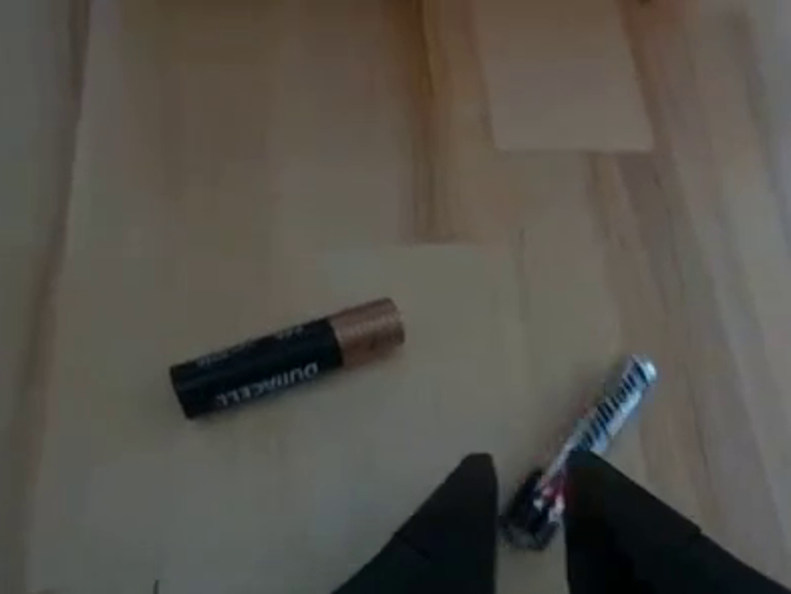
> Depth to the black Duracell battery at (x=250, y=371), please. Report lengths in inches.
4.6in
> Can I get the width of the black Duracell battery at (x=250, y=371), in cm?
1.1cm
